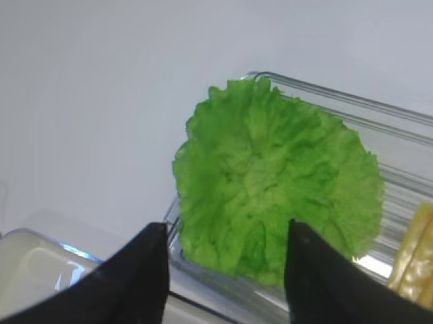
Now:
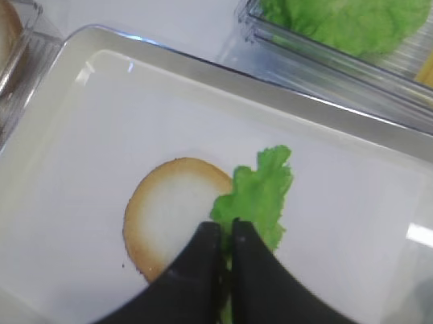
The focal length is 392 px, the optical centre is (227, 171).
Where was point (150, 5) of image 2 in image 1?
[89, 192]
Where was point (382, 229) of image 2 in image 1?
out of view
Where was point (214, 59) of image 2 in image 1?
hidden
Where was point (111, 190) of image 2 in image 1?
out of view
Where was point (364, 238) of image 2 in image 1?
out of view
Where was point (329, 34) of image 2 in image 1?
[267, 261]
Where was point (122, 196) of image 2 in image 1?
out of view
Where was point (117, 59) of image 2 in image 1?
[53, 258]
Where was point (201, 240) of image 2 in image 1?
on the gripper
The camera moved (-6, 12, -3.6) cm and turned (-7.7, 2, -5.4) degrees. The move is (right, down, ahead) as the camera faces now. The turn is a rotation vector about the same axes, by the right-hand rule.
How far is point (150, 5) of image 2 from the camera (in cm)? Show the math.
Same point in image 1: (89, 192)
Lens distortion: small
Without the rotation = (89, 192) rotated by (7.7, -2, 5.4) degrees = (74, 125)
Shift in y = 125 - 5 = 120 px
Pixels from centre = 125 - 171 = -46 px
Depth = (focal length * move down - pixels from centre * move ahead) / shift = (392 * 12 - (-46) * (-3.6)) / 120 = (4704 - 165.6) / 120 = 4538.4 / 120 = 37.8 cm
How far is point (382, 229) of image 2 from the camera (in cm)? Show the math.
Same point in image 1: out of view, so can't triangulate
Estimated depth ≈ 27.6 cm
